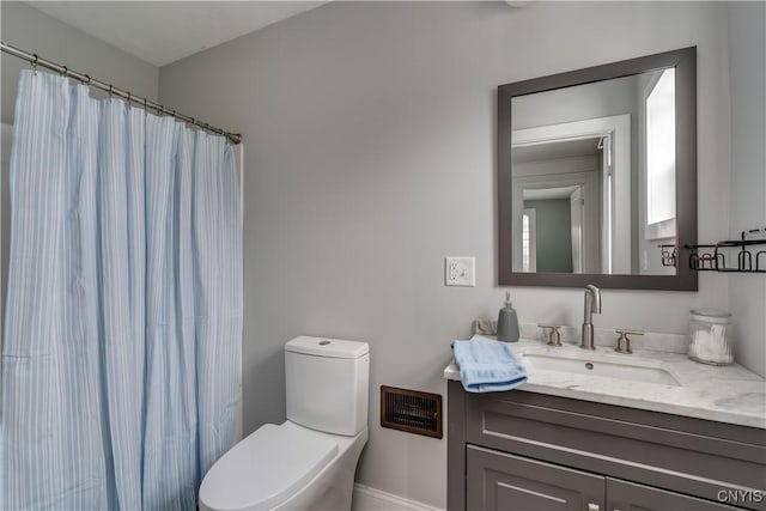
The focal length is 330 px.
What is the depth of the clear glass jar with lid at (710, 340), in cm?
103.4
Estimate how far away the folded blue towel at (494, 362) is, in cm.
93.8
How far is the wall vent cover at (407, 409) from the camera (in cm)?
152.2
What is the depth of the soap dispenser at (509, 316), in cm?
126.0
